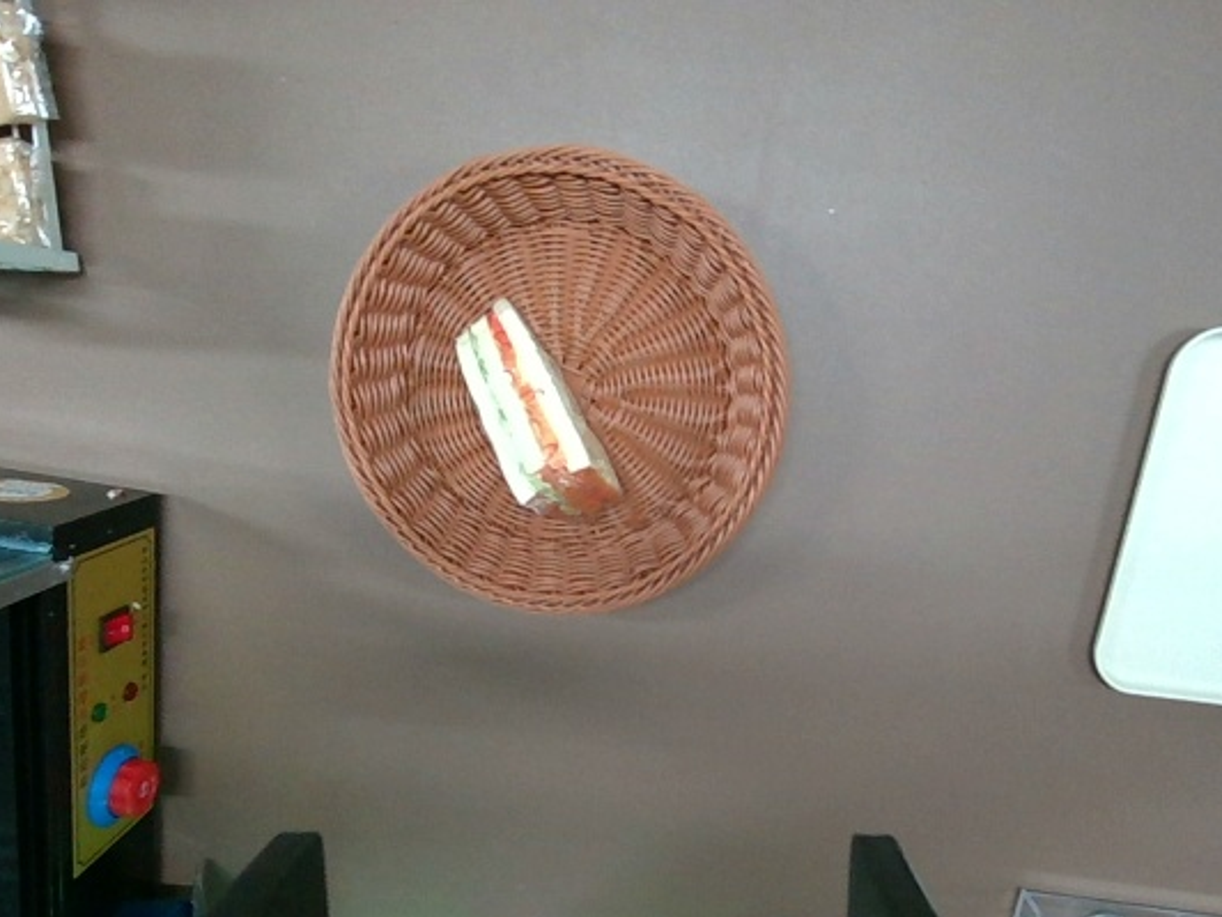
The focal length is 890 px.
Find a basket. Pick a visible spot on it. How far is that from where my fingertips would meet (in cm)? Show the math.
Where the fingertips would meet: pixel (594, 848), depth ≈ 16.3 cm
Basket: pixel (625, 274), depth ≈ 58.5 cm
Forward = object depth - fingertip depth = 58.5 - 16.3 = 42.2 cm
Right of the fingertips ≈ -1.1 cm
Down from the fingertips ≈ -24.2 cm
Distance = √(forward² + right² + down²) = √(42.2² + (-1.1)² + (-24.2)²) = 48.7 cm
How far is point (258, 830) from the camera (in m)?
0.721
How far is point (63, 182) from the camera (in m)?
0.596
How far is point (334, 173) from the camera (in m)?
0.590
